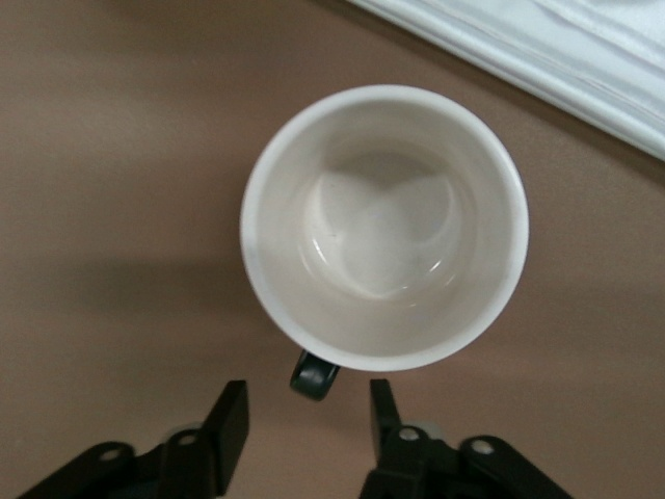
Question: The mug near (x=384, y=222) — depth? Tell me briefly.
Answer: About 19.8cm from the camera.

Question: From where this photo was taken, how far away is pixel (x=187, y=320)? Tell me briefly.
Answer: That's 22.4cm.

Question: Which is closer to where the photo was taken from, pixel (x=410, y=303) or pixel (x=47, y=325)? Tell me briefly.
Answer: Pixel (x=410, y=303) is closer.

